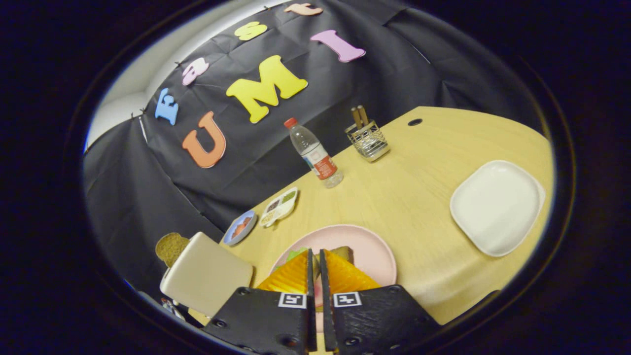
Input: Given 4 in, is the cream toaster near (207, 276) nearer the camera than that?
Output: no
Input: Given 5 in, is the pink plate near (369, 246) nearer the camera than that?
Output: no
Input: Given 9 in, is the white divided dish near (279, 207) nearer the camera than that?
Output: no
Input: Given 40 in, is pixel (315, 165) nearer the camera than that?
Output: yes
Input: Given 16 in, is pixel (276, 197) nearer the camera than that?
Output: no
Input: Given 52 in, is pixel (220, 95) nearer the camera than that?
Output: yes
